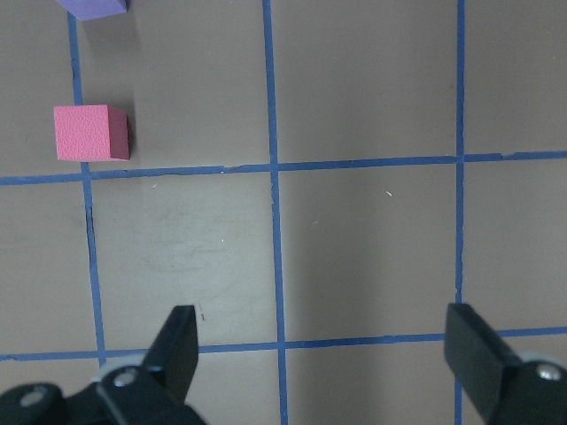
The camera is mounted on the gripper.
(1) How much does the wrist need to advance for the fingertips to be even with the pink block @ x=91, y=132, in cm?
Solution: About 31.8 cm
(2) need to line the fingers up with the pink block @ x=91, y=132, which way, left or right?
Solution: Left
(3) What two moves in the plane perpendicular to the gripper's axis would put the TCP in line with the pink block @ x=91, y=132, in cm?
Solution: Left 24.1 cm; up 6.2 cm
